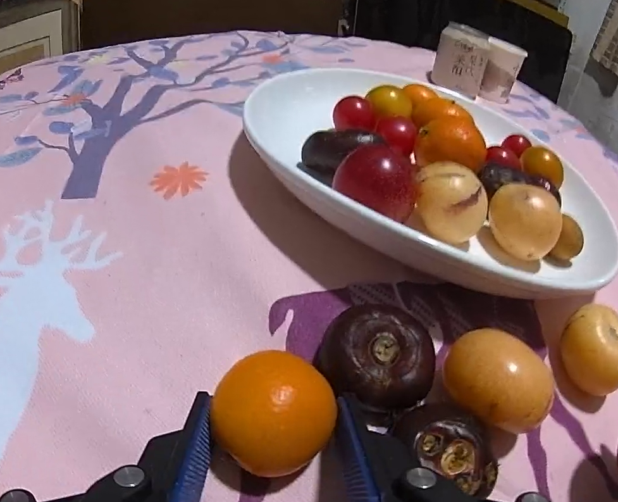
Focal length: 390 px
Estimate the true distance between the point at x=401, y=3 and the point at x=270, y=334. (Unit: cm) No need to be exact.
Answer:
About 311 cm
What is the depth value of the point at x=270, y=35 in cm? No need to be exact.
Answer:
About 51 cm
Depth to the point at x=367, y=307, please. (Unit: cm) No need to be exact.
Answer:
About 14 cm
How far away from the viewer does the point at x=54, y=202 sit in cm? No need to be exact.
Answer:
About 19 cm
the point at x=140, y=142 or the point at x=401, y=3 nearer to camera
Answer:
The point at x=140, y=142
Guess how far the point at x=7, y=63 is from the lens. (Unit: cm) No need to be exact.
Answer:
About 84 cm
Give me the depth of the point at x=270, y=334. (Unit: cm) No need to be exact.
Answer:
About 14 cm
